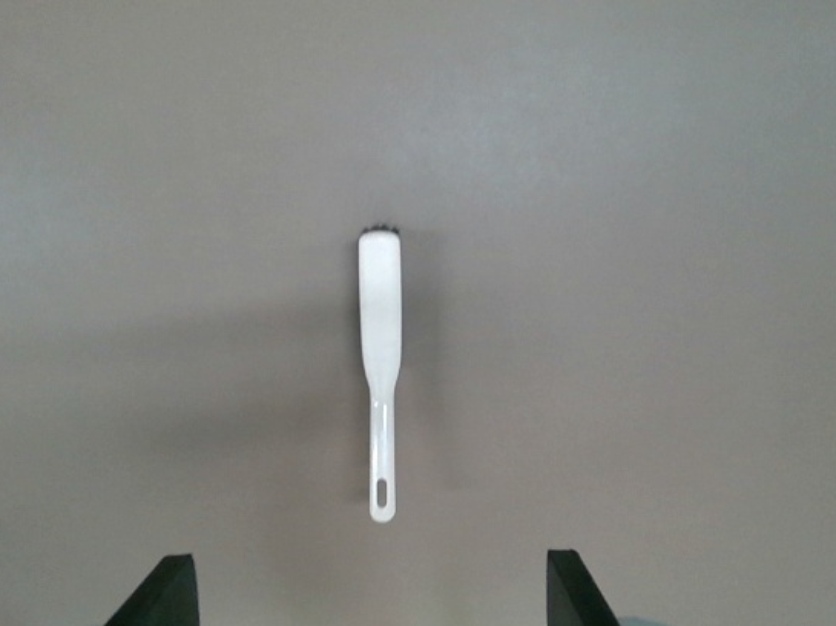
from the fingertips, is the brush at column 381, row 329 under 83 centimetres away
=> Yes.
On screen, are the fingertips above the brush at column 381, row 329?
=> No.
